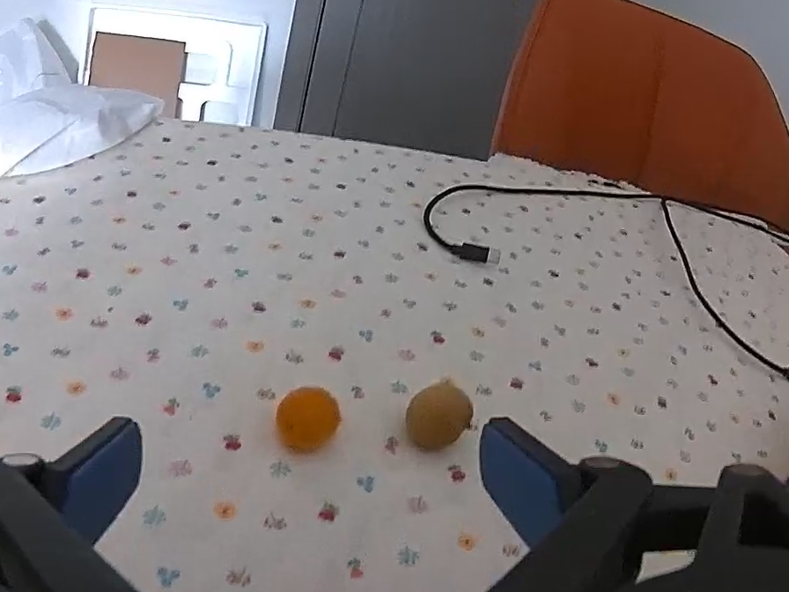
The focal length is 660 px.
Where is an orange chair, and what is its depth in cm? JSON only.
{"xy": [649, 103], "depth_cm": 75.1}
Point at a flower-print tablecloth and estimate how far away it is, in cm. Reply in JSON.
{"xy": [165, 292], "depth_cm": 31.5}
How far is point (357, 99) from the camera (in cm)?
174.2
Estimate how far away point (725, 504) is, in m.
0.08
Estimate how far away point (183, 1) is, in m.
1.57
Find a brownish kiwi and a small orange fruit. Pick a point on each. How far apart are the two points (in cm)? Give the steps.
Brownish kiwi: at (439, 416), depth ≈ 25.4 cm
Small orange fruit: at (307, 418), depth ≈ 24.3 cm
Gap in the image plane ≈ 5.2 cm
Depth gap = 25.4 − 24.3 = 1.1 cm
Straight-line distance = √(gap in the image plane² + depth gap²) = √(5.2² + 1.1²) = 5.3 cm
